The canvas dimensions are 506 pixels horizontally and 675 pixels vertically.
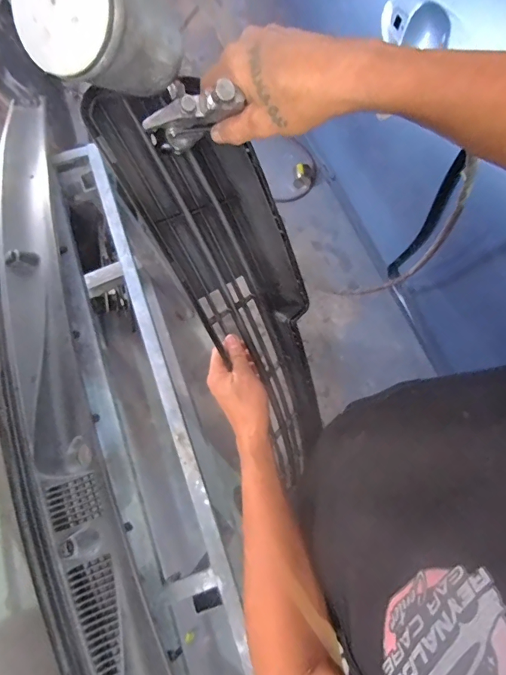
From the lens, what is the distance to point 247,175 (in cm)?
48.1

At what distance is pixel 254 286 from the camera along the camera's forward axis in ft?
1.799

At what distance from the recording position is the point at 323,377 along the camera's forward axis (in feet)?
4.728

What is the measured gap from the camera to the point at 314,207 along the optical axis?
165.4 centimetres

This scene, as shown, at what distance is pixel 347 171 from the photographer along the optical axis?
3.403 ft

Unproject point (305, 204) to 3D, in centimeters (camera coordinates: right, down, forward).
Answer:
(21.0, -52.6, 162.9)

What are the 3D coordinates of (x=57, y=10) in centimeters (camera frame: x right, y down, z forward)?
(-12.6, -21.1, 26.5)

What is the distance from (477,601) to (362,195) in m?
1.009

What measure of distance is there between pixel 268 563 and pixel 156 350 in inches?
17.51

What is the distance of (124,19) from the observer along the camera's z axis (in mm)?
273

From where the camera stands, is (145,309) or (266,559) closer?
(266,559)

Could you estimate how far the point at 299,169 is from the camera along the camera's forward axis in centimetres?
167.8

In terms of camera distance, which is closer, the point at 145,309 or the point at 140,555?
the point at 140,555

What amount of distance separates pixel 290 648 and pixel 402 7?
93.1 cm

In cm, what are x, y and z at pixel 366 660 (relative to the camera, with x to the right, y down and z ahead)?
(7.2, 20.4, 25.9)

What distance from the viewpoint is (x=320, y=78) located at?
0.974 ft

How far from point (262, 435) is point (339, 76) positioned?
0.363 meters

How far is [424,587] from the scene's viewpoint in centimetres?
22.3

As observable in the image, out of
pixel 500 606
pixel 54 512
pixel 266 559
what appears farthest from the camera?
pixel 54 512

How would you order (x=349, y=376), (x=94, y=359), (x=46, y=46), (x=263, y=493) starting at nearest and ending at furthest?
(x=46, y=46), (x=263, y=493), (x=94, y=359), (x=349, y=376)

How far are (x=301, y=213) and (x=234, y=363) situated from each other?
120.7 cm

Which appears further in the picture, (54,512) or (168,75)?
(54,512)

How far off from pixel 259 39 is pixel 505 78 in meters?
0.176
